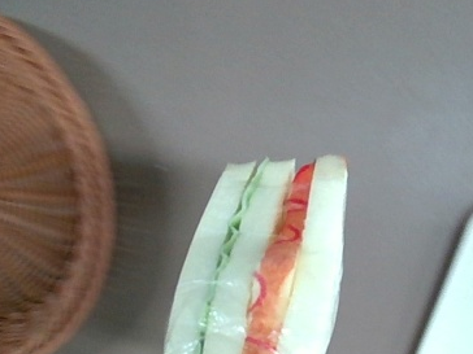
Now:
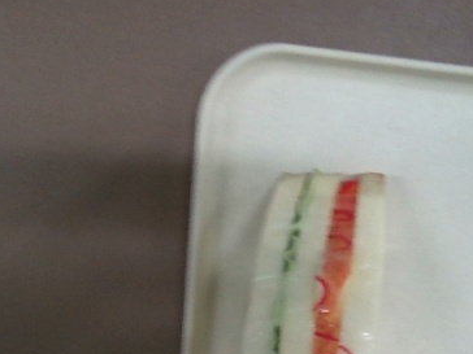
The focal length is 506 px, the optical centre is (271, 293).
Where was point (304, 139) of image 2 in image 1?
out of view
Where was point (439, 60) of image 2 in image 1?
out of view
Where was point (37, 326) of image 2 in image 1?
hidden
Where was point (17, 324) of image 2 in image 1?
hidden
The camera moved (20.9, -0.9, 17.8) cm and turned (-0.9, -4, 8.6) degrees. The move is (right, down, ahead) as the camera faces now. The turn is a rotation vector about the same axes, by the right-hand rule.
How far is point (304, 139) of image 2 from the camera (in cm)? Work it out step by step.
Same point in image 1: out of view, so can't triangulate
Estimated depth ≈ 22.8 cm
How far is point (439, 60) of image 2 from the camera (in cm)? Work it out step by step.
Same point in image 1: out of view, so can't triangulate
Estimated depth ≈ 21.5 cm
